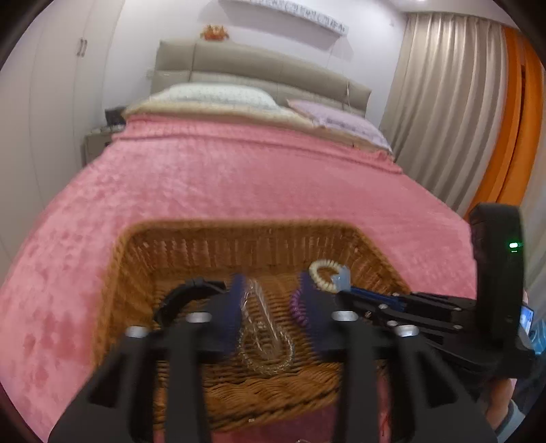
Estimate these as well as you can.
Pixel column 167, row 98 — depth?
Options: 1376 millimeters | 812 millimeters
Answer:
812 millimeters
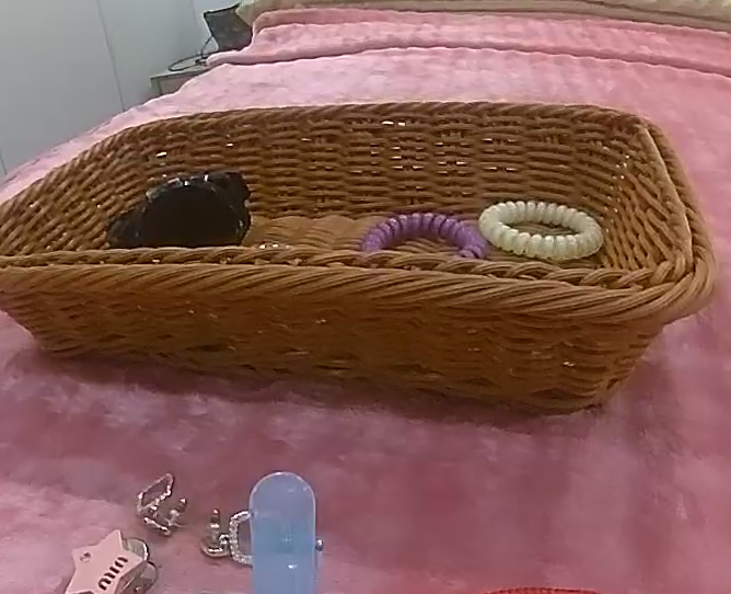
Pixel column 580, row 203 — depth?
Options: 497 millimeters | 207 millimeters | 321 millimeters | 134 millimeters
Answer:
321 millimeters
